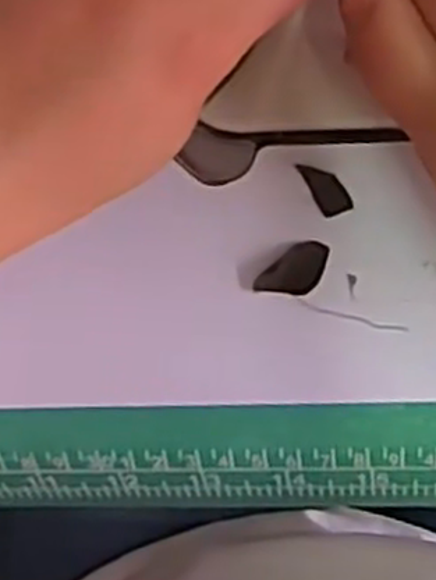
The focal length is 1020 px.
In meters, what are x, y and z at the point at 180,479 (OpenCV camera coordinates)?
(-0.011, 0.057, 0.311)

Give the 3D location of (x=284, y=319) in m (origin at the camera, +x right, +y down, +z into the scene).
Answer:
(0.019, 0.008, 0.285)

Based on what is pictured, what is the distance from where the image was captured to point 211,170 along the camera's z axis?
0.280 metres

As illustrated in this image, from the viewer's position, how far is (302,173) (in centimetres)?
27.4

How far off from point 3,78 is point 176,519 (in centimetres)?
31.1

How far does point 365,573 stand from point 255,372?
180 mm

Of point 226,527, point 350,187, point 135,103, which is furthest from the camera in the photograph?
point 226,527

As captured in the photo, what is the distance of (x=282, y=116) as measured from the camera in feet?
0.893

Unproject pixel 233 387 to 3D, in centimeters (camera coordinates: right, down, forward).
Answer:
(0.5, 2.7, 29.1)

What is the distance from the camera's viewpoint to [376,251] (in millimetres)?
279

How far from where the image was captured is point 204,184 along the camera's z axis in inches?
11.09

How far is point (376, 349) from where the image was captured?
0.931ft

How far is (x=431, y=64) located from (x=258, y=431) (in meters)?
0.126

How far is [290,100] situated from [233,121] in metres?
0.016

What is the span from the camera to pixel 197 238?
286 millimetres

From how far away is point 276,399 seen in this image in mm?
289

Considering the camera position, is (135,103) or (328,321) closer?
(135,103)

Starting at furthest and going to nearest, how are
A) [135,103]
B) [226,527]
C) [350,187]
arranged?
[226,527]
[350,187]
[135,103]

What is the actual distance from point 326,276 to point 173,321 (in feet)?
0.149

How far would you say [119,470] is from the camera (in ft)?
1.020

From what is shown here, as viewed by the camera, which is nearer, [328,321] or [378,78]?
[378,78]

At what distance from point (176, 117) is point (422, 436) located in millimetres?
123

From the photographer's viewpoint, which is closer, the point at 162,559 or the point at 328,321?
the point at 328,321
